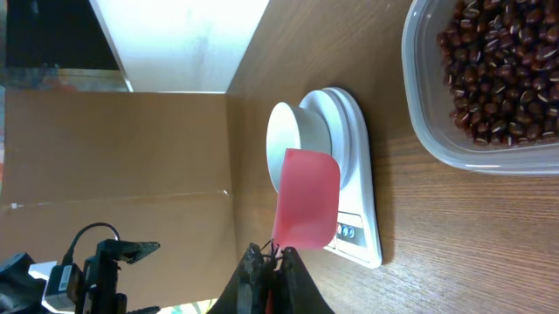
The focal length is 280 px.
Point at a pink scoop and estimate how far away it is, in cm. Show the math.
Pixel: (306, 221)
Edge pixels: (301, 249), (315, 152)
Size in the image = sqrt((315 - 301)^2 + (249 - 152)^2) = 98 px
True size ≈ 3.8 cm
Distance from the camera = focal length * true size / size in the image = 280 * 3.8 / 98 = 10.9 cm
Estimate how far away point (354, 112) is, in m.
0.32
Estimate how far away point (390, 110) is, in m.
0.30
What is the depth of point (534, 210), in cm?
18.0
